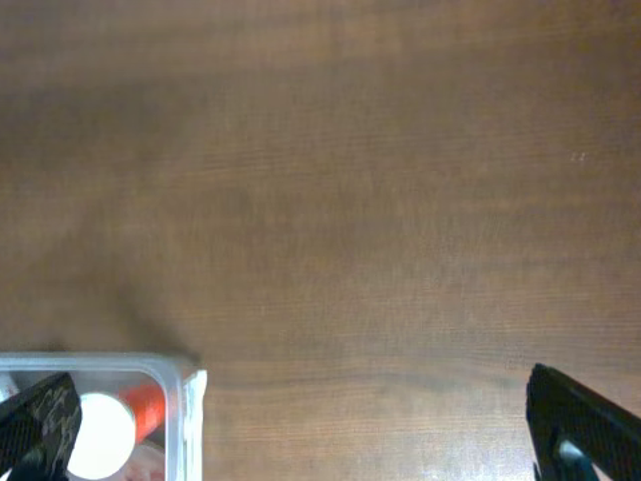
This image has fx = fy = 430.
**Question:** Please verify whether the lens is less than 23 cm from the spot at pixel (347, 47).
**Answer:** no

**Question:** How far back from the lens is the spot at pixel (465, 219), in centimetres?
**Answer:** about 35.4 cm

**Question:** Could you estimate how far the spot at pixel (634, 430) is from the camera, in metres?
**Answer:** about 0.070 m

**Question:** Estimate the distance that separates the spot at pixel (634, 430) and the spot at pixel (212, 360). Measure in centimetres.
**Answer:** about 29.8 cm

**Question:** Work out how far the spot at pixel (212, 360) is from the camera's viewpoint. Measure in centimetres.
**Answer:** about 33.0 cm

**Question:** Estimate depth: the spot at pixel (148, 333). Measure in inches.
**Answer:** about 13.1 in

